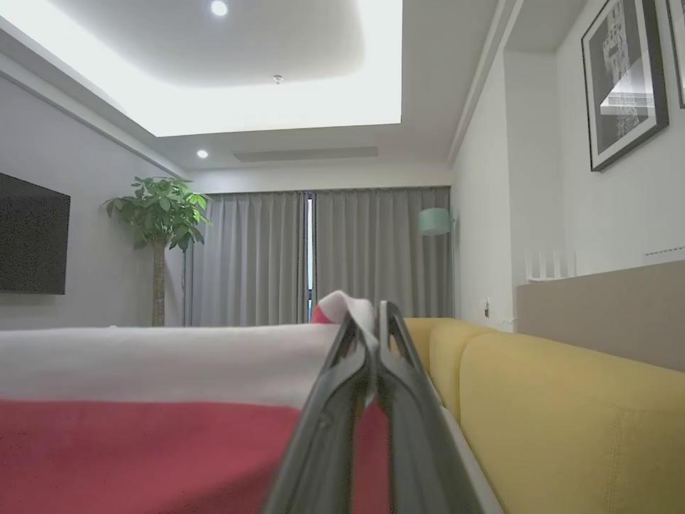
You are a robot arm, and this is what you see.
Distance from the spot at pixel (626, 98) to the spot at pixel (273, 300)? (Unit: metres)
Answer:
3.293
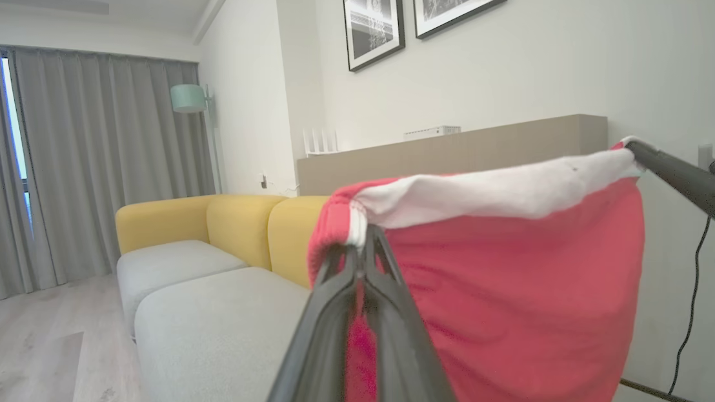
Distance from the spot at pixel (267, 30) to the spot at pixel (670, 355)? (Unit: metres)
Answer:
2.393
